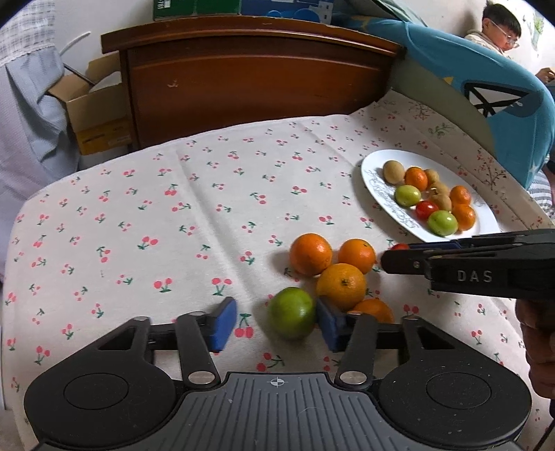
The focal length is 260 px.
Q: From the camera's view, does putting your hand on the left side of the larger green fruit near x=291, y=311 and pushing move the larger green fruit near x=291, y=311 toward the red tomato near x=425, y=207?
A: yes
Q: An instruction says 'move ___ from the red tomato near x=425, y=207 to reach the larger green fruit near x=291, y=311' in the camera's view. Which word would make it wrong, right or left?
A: right
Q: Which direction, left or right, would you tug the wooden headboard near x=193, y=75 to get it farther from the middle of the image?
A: left
